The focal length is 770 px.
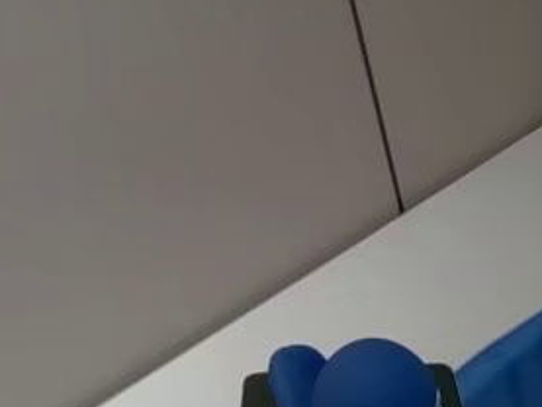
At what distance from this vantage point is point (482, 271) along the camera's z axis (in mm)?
495

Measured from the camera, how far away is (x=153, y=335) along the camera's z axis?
506mm

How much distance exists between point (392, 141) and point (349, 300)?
0.138m

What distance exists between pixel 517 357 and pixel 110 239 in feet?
0.836

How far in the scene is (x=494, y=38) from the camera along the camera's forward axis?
2.015 ft

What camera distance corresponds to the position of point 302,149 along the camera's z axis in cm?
53.7

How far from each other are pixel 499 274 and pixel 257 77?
0.201 metres

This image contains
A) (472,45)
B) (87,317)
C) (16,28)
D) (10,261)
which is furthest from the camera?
(472,45)

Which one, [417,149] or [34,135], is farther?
[417,149]

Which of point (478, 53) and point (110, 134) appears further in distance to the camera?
point (478, 53)

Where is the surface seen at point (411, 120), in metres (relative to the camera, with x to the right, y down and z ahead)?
(0.108, -0.064, 0.586)

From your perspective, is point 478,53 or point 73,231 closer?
point 73,231

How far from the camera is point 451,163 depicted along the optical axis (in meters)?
0.621

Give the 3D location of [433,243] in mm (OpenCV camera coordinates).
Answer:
(114, 28, 540)

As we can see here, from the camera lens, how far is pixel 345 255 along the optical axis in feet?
1.835

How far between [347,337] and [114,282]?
0.477ft

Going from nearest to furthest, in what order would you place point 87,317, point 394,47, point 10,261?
point 10,261, point 87,317, point 394,47

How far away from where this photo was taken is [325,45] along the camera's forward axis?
0.527m

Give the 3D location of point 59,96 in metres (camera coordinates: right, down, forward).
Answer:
(-0.119, -0.061, 0.439)

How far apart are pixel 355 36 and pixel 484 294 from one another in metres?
0.200

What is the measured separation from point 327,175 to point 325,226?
0.124 feet

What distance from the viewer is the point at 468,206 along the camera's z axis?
1.886ft

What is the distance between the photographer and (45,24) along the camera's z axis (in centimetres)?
42.5
